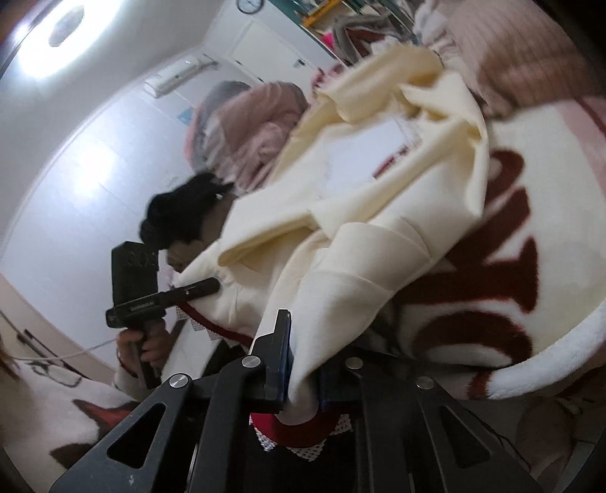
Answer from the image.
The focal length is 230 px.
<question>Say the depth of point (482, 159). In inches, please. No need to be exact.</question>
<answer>4 inches</answer>
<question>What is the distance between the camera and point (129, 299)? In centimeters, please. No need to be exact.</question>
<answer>25 centimeters</answer>
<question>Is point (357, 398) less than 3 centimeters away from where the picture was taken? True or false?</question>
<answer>false</answer>
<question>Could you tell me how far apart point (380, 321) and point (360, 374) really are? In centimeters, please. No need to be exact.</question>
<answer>7 centimeters</answer>
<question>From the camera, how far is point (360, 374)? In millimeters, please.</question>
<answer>70 millimeters</answer>
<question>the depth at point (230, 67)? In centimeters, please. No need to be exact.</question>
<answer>267 centimeters</answer>
